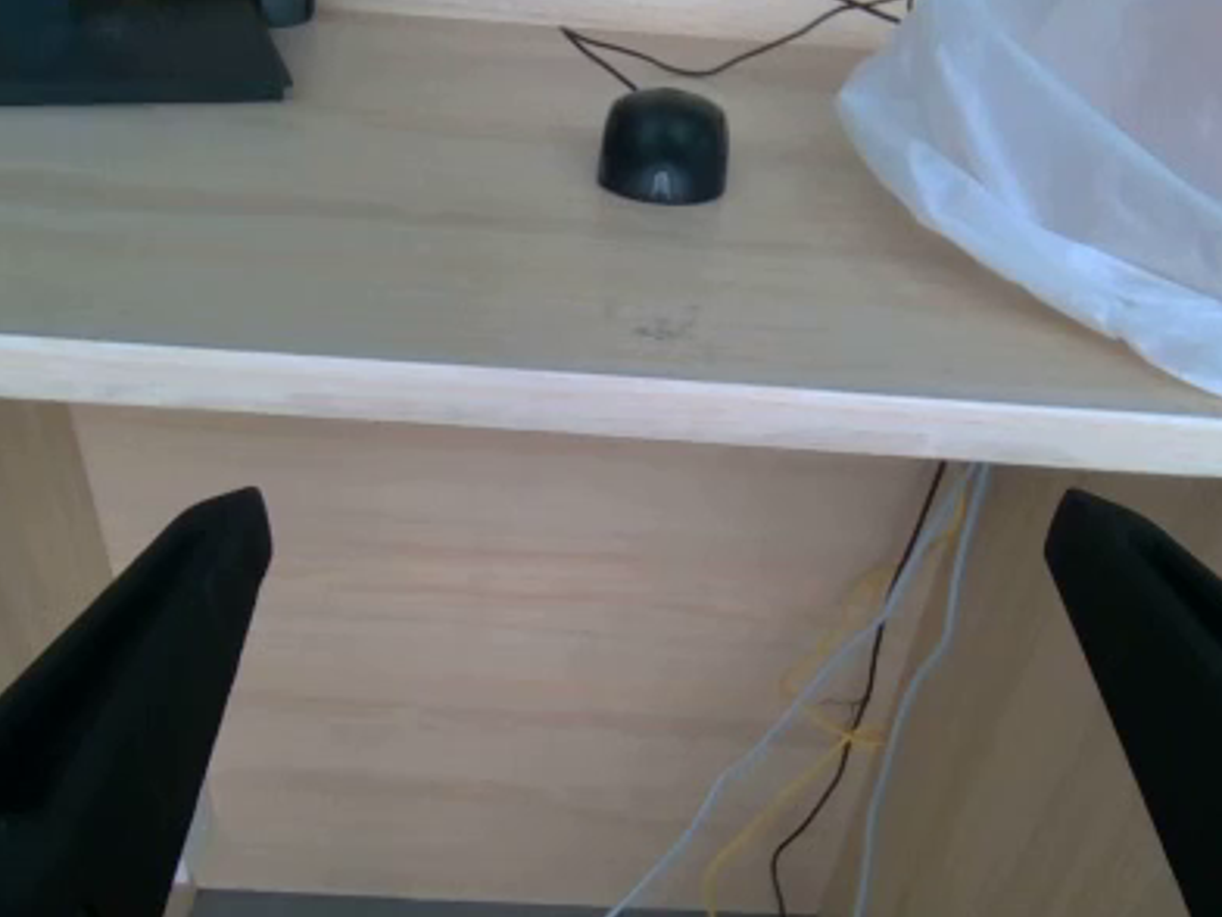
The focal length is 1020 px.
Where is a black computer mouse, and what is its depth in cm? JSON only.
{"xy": [665, 148], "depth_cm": 36.7}
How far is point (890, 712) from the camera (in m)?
0.906
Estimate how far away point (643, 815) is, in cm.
103.9
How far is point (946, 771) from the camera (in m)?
0.800
